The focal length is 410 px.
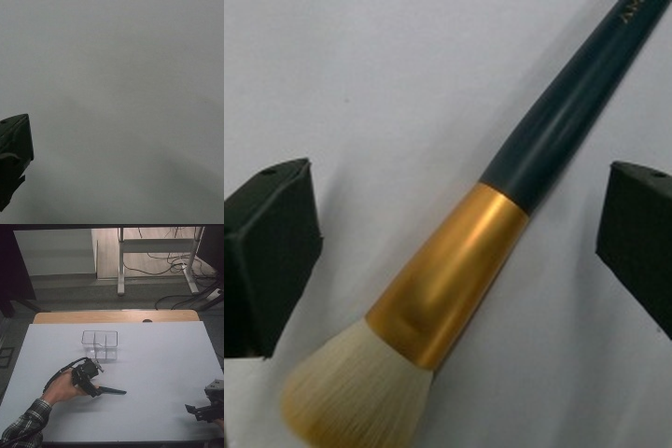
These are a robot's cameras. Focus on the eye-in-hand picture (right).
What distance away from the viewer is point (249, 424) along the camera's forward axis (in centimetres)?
11.2

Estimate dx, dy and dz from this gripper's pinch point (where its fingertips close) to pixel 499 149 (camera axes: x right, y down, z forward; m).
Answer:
(0.013, -0.017, 0.009)

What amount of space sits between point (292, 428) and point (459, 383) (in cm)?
4.6

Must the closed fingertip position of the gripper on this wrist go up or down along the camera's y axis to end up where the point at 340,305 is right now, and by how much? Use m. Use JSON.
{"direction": "down", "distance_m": 0.027}

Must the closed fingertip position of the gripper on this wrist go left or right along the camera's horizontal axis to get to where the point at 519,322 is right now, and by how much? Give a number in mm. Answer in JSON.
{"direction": "right", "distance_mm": 19}

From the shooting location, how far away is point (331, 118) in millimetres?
113

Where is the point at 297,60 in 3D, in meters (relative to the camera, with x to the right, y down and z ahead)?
(-0.042, -0.046, 0.112)

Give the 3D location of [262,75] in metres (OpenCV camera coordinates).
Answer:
(-0.052, -0.042, 0.111)

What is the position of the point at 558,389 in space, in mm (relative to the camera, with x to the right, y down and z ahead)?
(32, 48, 119)

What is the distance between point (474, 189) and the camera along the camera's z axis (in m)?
0.108

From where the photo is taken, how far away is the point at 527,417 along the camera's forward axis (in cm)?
11.8

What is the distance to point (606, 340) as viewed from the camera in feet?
0.393

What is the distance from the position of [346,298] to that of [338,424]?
0.109 feet

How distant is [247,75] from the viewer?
0.365ft

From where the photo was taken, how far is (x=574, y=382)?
119 mm

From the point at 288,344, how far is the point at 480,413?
58 millimetres

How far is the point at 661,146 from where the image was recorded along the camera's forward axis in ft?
0.396

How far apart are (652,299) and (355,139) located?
0.084 metres

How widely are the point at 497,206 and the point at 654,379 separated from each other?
2.85 inches

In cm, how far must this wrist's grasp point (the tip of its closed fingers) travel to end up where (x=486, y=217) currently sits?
1.0

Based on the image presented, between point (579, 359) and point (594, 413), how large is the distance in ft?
0.055

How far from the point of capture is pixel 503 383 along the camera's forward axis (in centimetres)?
11.7
